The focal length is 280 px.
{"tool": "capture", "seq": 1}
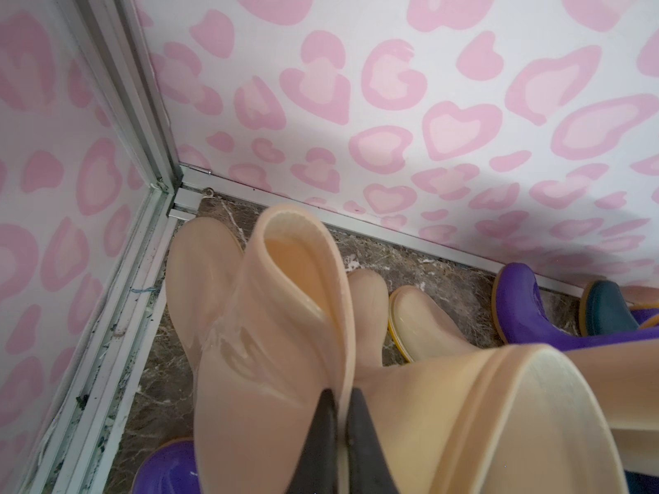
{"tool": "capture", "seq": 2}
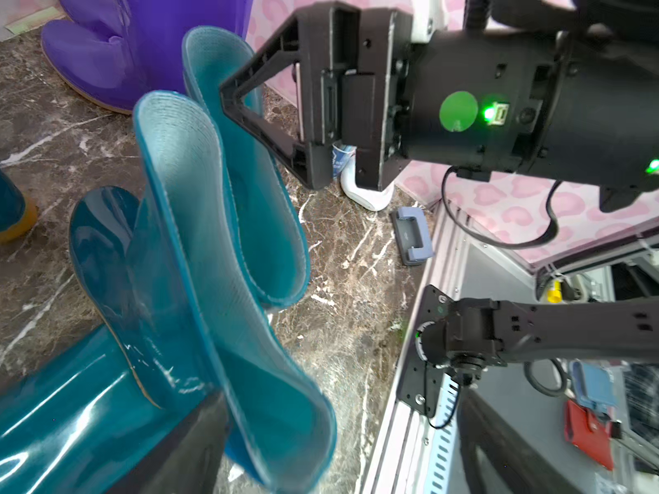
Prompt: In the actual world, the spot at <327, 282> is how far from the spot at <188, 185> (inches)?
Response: 13.3

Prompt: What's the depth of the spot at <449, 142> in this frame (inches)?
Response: 5.0

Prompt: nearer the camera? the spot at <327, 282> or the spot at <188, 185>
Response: spot at <188, 185>

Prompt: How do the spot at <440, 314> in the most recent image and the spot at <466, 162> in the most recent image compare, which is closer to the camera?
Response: spot at <466, 162> in the most recent image

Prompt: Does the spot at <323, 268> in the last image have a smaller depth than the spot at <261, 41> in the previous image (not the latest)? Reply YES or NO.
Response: NO

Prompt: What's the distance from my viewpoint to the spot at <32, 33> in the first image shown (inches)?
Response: 7.0

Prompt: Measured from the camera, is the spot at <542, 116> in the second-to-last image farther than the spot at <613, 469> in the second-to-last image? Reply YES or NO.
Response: YES

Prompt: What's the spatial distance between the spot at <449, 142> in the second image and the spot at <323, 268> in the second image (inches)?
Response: 13.5

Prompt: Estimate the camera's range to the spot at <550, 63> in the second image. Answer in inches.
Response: 4.1

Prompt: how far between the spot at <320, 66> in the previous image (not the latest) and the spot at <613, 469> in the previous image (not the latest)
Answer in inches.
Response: 11.2

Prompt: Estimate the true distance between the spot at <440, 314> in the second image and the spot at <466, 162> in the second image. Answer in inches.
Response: 16.9

